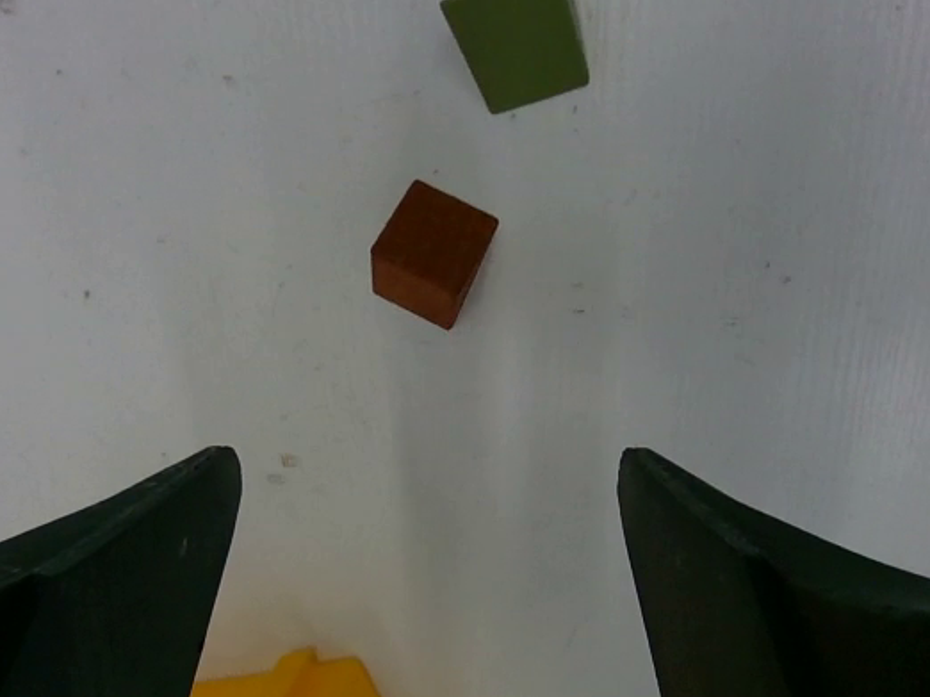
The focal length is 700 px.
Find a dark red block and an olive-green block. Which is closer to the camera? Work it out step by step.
Dark red block: at (426, 255), depth ≈ 20.4 cm
Olive-green block: at (513, 25), depth ≈ 17.2 cm
Compare the depths: 17.2 < 20.4
Closer to the camera: olive-green block
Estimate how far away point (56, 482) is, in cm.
29.3
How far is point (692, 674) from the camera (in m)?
0.107
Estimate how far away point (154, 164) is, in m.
0.230
